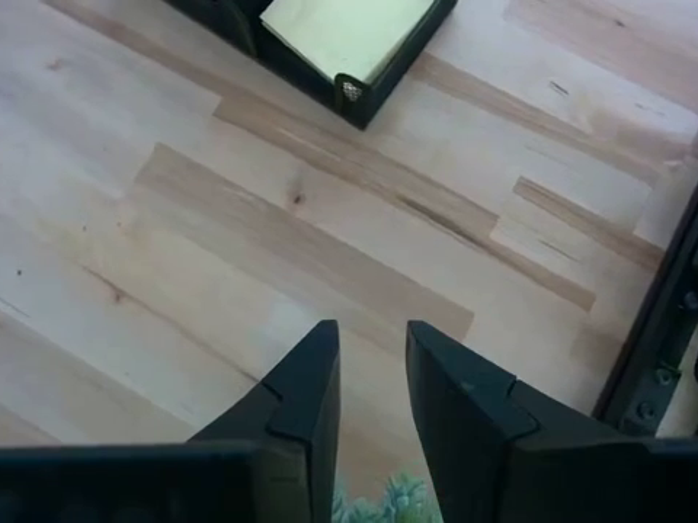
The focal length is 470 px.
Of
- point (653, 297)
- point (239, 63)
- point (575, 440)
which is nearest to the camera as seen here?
point (575, 440)

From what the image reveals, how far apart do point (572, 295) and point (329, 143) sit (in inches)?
6.72

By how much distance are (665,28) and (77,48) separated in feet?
1.239

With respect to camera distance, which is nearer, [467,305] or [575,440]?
[575,440]

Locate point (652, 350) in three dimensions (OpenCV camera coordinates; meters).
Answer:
(0.161, 0.047, 0.254)

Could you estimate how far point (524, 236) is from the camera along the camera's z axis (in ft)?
0.934

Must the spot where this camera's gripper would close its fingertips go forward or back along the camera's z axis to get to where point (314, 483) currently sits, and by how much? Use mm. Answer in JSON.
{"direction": "back", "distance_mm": 47}

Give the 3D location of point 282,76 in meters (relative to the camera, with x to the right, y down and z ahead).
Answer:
(-0.041, -0.116, 0.295)

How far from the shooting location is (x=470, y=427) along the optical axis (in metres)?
0.073

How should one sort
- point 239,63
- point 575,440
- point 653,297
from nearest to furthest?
point 575,440
point 653,297
point 239,63

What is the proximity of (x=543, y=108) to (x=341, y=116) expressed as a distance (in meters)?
0.126

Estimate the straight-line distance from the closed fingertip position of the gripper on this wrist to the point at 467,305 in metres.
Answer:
0.180

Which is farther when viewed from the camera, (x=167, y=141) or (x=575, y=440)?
(x=167, y=141)

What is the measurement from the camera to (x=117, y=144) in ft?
0.951

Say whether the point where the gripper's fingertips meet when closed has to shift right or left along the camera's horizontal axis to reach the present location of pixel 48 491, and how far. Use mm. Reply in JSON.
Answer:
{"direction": "left", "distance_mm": 31}

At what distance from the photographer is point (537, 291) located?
11.03 inches

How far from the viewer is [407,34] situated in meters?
0.292

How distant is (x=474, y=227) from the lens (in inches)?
11.22

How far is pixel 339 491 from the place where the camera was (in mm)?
261

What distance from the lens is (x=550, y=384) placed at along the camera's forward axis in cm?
27.2

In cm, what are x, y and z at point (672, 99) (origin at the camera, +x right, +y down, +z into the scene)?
(20.2, -10.1, 29.9)

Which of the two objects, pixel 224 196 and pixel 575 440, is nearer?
pixel 575 440

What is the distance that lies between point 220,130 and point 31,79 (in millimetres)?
128

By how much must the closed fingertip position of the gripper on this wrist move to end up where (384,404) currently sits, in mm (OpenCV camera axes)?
(12, 63, 160)

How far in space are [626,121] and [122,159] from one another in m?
0.313

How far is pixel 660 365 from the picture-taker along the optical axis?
248mm

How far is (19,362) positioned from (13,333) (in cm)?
1.8
